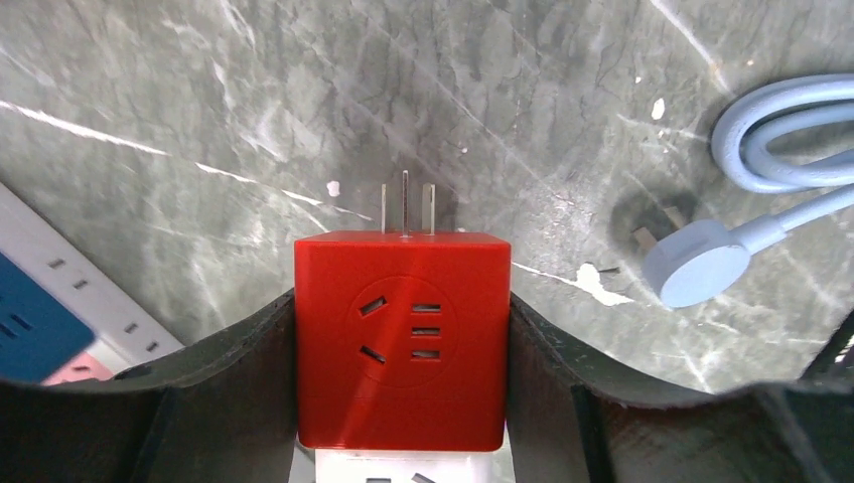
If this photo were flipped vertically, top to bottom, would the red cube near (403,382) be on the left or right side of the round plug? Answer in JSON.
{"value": "left"}

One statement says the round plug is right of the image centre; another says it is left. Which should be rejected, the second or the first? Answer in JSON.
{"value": "the second"}

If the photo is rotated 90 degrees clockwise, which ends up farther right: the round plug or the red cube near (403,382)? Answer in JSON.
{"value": "the round plug"}

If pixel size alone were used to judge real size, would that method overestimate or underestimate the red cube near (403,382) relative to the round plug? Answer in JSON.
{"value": "overestimate"}

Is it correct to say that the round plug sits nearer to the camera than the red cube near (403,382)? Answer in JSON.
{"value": "no"}

